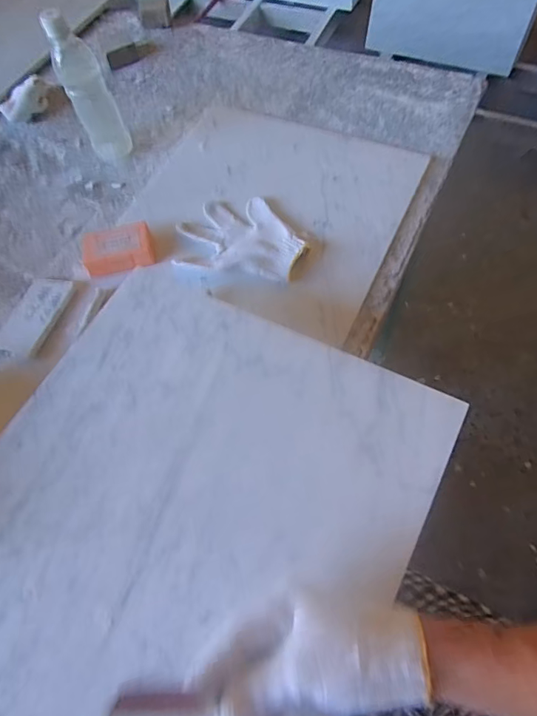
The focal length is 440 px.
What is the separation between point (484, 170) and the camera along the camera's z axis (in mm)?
1732

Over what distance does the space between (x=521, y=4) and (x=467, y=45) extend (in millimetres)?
202

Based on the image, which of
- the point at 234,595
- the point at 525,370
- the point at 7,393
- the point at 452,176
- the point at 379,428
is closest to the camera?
the point at 234,595

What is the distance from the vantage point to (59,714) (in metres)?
0.332

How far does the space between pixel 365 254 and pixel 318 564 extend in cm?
42.0

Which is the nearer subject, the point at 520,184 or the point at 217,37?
the point at 217,37

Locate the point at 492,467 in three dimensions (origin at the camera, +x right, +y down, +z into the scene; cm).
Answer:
(66.0, 32.5, 127.0)

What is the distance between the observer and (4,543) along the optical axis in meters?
0.400

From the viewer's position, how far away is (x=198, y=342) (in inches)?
18.70

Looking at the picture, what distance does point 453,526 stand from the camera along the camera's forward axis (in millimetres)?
1206

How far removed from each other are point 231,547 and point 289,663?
0.119 m

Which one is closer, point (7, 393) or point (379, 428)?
point (379, 428)

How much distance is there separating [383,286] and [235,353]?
25.3 centimetres

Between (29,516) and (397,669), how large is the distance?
0.338 metres

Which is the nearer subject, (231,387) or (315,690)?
(315,690)

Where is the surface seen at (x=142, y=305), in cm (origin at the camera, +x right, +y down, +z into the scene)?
(-14.3, -6.0, 50.7)

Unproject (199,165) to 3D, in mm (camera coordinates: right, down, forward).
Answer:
(-113, -315, 737)

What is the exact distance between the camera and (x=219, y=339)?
0.475 metres

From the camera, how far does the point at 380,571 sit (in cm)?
35.4

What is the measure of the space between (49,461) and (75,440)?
0.030 metres

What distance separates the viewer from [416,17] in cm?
175.0

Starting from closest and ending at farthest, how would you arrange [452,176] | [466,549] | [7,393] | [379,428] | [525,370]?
1. [379,428]
2. [7,393]
3. [466,549]
4. [525,370]
5. [452,176]

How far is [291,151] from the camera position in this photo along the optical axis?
732 millimetres
